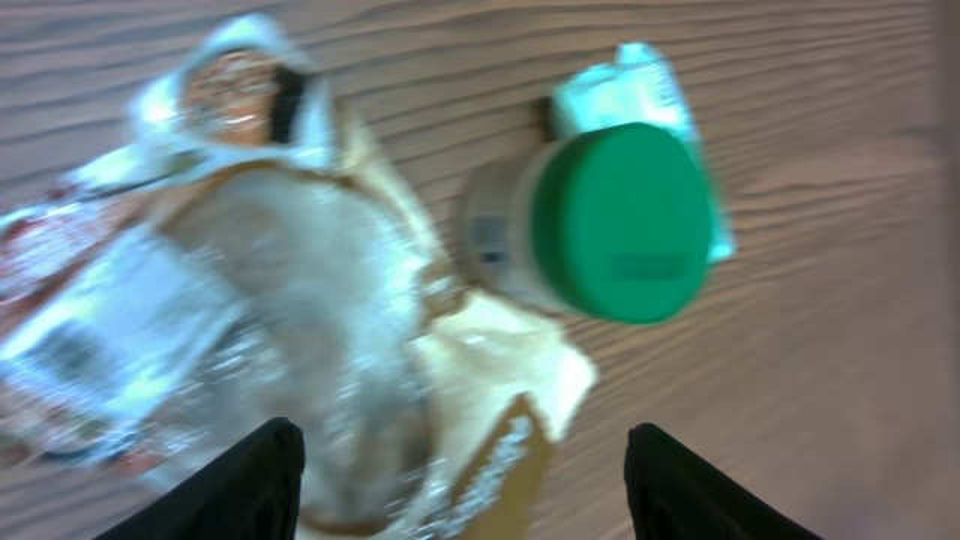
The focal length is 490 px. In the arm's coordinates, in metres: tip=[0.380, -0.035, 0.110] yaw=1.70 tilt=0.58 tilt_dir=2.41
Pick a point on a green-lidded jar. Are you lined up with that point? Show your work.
Green-lidded jar: pixel (591, 218)
Where the gripper would land: (351, 335)
Error right in the image ≈ 0.055 m
Error up in the image ≈ 0.047 m
Image right, in the arm's axes = (cos(yaw), sin(yaw)) = (cos(1.70), sin(1.70)) = (-0.129, 0.992)
Image up, in the arm's axes = (-sin(yaw), cos(yaw)) = (-0.992, -0.129)
Move = error right * image right + error up * image up = 0.055 * (-0.129, 0.992) + 0.047 * (-0.992, -0.129) = (-0.054, 0.048) m
Goal = tip + move = (0.380, -0.035) + (-0.054, 0.048) = (0.326, 0.013) m
Distance to move = sqrt((-0.054)^2 + 0.048^2) = 0.072 m
Lined up (within 0.02 m)? 0.072 >= 0.02, so no
